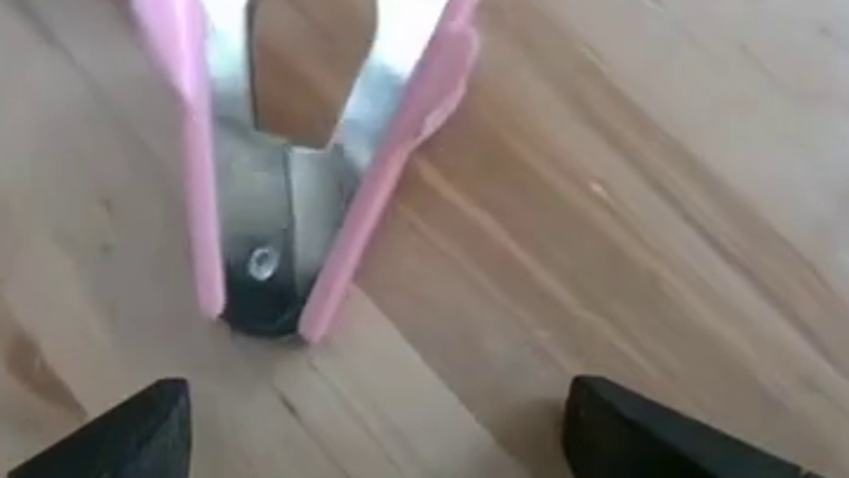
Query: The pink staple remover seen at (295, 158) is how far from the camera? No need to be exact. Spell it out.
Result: Five inches
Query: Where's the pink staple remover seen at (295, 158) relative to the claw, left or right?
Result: Left
